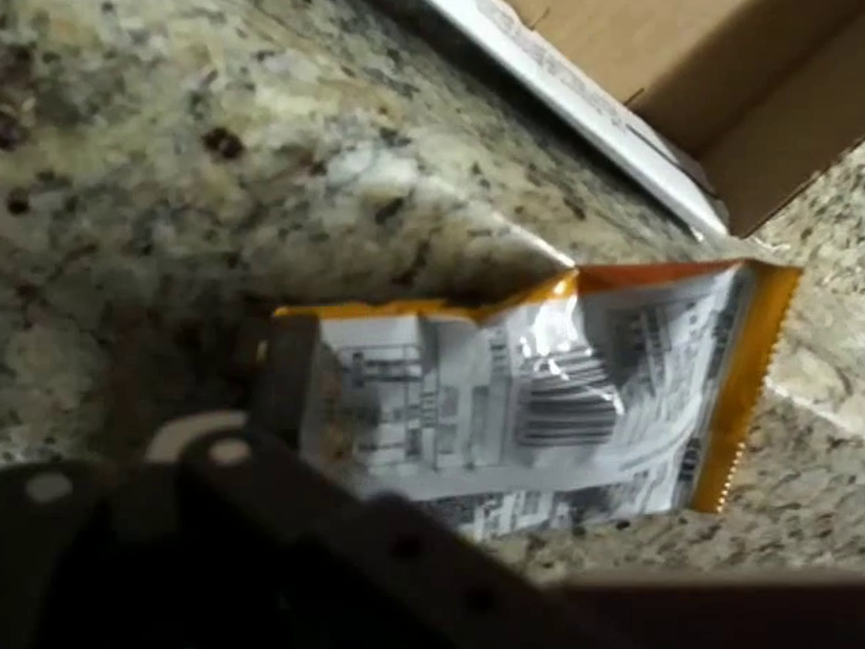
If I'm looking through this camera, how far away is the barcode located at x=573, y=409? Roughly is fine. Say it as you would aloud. Twenty centimetres
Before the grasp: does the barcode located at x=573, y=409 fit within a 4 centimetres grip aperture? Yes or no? Yes
